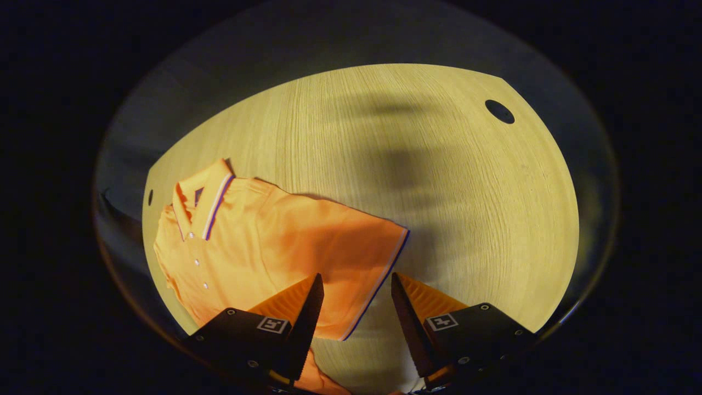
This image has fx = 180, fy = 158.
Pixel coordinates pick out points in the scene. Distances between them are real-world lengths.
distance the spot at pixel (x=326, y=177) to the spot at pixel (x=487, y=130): 203mm.
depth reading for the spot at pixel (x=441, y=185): 149mm.
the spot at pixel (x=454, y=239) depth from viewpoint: 138mm.
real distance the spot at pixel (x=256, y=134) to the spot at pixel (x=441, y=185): 236mm.
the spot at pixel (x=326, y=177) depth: 169mm.
